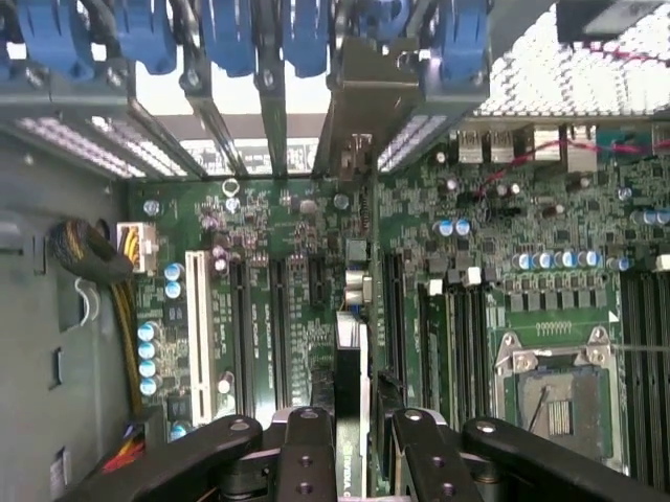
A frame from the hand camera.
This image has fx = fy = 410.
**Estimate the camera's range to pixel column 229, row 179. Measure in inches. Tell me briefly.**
The z-distance from the camera to pixel column 229, row 179 is 8.6 in.

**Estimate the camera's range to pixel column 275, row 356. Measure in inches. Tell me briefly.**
The z-distance from the camera to pixel column 275, row 356 is 8.7 in.

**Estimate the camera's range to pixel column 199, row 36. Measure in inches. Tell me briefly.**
The z-distance from the camera to pixel column 199, row 36 is 4.2 in.

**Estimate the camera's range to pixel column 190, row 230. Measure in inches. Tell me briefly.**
The z-distance from the camera to pixel column 190, row 230 is 8.6 in.

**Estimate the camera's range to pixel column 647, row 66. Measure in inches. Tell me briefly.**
The z-distance from the camera to pixel column 647, row 66 is 5.8 in.

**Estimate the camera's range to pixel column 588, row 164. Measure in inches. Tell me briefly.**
The z-distance from the camera to pixel column 588, row 164 is 8.3 in.

